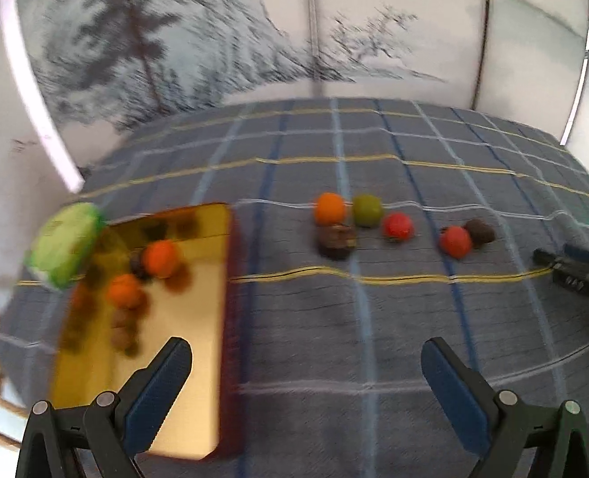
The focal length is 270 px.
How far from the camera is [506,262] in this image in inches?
9.66

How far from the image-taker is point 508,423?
0.042 m

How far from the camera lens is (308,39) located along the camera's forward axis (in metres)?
0.614

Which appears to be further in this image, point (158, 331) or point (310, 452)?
point (158, 331)

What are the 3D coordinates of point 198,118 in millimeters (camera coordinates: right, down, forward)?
(-246, -311, 622)

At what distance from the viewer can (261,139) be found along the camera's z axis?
47.9cm

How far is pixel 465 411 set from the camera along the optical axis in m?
0.058

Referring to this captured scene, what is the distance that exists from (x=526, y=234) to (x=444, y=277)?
0.564 ft

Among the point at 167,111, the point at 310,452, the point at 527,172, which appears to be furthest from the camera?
the point at 167,111

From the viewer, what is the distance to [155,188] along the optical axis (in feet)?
1.348

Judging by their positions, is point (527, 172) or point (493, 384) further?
point (527, 172)

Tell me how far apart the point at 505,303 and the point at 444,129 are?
0.414m

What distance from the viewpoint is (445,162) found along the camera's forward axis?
0.391 metres

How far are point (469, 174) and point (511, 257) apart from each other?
173 millimetres

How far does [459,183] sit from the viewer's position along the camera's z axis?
350 mm

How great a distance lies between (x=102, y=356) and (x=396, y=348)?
289 millimetres

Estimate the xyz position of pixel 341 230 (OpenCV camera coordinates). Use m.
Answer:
(0.047, -0.009, 0.270)

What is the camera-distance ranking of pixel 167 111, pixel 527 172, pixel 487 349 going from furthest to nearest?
pixel 167 111
pixel 527 172
pixel 487 349

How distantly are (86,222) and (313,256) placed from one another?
0.325 m

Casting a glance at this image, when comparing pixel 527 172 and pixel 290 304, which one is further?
pixel 527 172

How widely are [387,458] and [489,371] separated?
0.382ft

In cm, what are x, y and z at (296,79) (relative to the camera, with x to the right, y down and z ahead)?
(0.0, -46.9, 70.6)

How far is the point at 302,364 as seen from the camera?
7.95 inches
